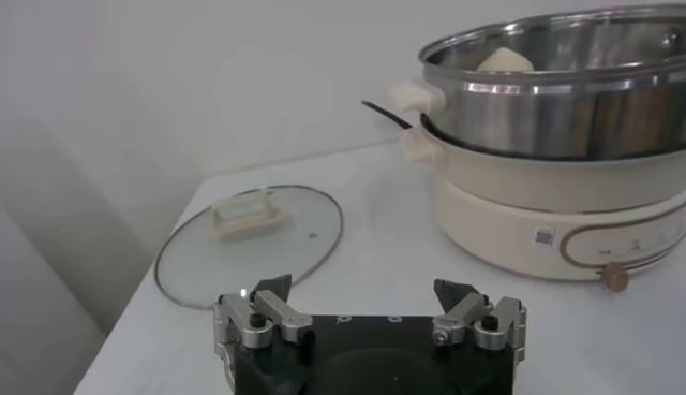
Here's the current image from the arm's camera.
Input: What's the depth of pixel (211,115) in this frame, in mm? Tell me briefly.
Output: The estimated depth of pixel (211,115) from the camera is 678 millimeters.
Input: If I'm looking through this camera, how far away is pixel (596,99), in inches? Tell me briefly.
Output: The camera sees pixel (596,99) at a depth of 10.3 inches.
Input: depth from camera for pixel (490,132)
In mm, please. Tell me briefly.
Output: The depth of pixel (490,132) is 314 millimeters.
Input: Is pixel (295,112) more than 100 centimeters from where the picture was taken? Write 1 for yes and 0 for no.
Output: 0
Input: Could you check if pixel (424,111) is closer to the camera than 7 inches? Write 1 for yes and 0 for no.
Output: 0
